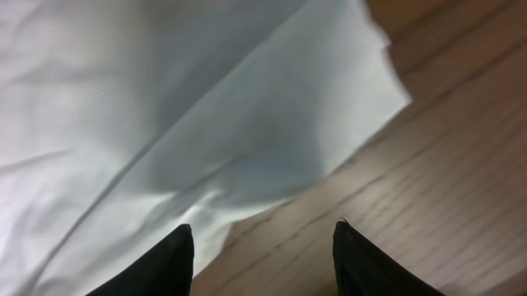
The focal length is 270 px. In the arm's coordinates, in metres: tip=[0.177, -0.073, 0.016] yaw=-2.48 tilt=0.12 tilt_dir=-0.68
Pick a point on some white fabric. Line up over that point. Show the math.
White fabric: at (179, 114)
Where the gripper would land: (263, 201)
Offset right in the picture ≈ -0.036 m
Offset up in the picture ≈ 0.040 m
Picture right, in the arm's axes = (cos(yaw), sin(yaw)) = (cos(-2.48), sin(-2.48)) = (-0.789, -0.614)
Picture up, in the arm's axes = (-sin(yaw), cos(yaw)) = (0.614, -0.789)
Move = offset right · picture right + offset up · picture up = -0.036 · (-0.789, -0.614) + 0.040 · (0.614, -0.789) = (0.053, -0.009) m
Goal = tip + move = (0.177, -0.073) + (0.053, -0.009) = (0.230, -0.082) m
Length of the move = √(0.053² + (-0.009)²) = 0.054 m
Lined up to begin with (within 0.02 m)? 0.054 ≥ 0.02, so no
